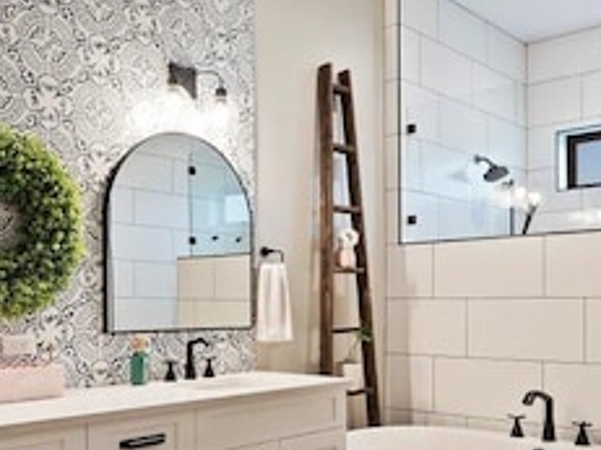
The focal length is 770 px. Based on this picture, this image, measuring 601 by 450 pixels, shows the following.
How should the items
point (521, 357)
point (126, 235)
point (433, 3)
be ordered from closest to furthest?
point (126, 235), point (521, 357), point (433, 3)

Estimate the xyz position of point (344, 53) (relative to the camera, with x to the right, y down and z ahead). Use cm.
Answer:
(21, -82, 384)

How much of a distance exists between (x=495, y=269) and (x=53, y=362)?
82.8 inches

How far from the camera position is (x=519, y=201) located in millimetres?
4072

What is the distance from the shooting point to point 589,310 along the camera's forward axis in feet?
11.0

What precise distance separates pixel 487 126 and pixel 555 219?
1.12 metres

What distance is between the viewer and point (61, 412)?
2.03 metres

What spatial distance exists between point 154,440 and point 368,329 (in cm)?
162

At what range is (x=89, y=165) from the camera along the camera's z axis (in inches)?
108

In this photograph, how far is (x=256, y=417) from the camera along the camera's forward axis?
2549 millimetres

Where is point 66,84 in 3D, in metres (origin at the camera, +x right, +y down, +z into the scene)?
(-0.81, -0.47, 2.68)

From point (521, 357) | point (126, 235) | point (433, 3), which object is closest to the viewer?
point (126, 235)

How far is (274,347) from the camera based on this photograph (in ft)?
11.0

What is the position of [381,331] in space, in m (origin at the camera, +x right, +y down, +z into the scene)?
(0.41, 0.56, 3.94)

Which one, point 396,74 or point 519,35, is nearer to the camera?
point 396,74

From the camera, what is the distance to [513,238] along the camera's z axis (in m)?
3.64

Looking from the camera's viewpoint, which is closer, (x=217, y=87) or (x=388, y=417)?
(x=217, y=87)

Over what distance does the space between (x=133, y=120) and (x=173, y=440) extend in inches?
48.6

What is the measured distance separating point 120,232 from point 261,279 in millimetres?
671

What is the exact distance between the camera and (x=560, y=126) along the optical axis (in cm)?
486

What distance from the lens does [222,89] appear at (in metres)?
3.23

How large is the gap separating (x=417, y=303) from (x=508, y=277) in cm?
50

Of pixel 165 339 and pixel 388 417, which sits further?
pixel 388 417
